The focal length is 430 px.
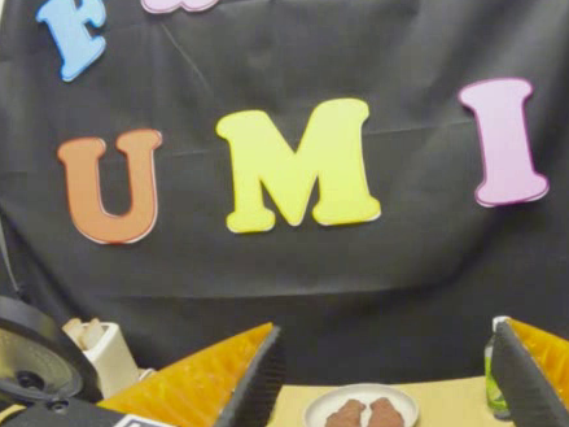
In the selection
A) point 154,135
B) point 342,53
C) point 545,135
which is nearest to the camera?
point 545,135

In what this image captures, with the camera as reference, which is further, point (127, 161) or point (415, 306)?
point (127, 161)

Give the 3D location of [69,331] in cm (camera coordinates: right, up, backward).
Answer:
(-47.4, -29.2, -77.0)

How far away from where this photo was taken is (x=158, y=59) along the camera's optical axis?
95.3 centimetres

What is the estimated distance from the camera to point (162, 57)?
0.95 m

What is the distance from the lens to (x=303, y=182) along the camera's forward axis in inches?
36.36

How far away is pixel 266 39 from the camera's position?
2.951ft

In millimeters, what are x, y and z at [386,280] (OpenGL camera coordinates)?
(219, -172, -885)

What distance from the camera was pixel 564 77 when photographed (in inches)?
28.41

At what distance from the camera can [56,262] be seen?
3.359ft

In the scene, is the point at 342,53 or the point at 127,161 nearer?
the point at 342,53

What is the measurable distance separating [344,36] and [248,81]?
250 millimetres

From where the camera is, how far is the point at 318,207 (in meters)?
0.92

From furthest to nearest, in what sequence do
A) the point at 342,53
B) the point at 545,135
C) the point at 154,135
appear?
1. the point at 154,135
2. the point at 342,53
3. the point at 545,135

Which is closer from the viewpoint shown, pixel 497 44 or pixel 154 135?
pixel 497 44

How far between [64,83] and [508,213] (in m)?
1.19

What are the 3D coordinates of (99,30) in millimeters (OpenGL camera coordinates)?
(-541, 527, -952)

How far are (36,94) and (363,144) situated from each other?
920 mm

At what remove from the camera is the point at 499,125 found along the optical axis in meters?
0.79

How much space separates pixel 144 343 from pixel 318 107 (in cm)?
81.2

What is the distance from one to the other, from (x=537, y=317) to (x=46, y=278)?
1288mm

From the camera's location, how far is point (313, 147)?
2.994ft

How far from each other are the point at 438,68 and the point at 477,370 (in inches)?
31.96
